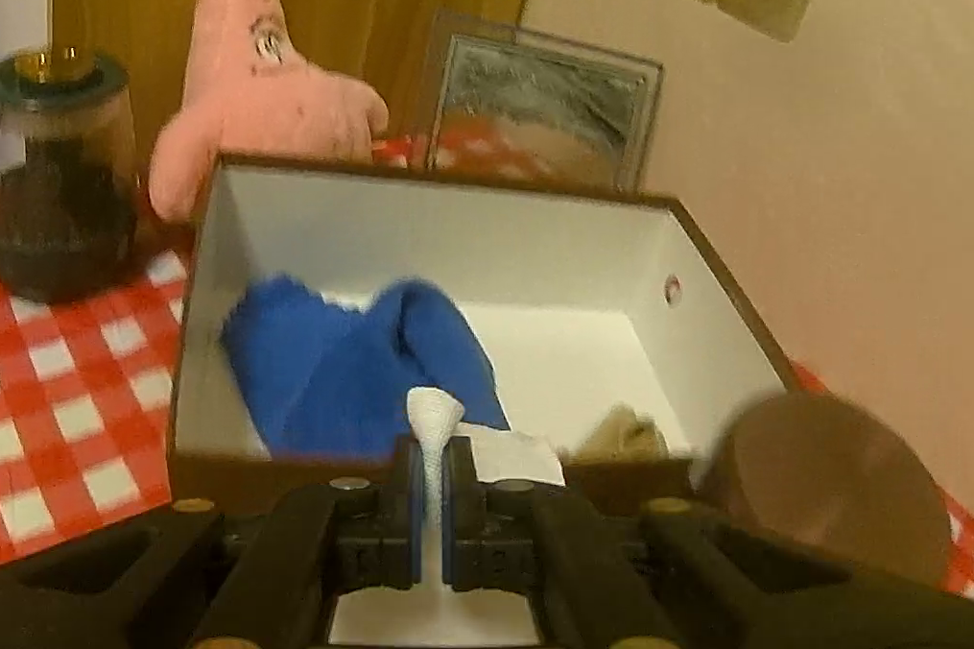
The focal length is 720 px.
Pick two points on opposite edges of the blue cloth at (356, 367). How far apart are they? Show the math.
True size ~ 16.5 cm
Edges: (231, 365), (491, 371)
Size in pixels = sqrt((491 - 231)**2 + (371 - 365)**2) = 260 px
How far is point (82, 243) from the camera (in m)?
0.439
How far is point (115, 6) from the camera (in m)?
0.483
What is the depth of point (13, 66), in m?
0.400
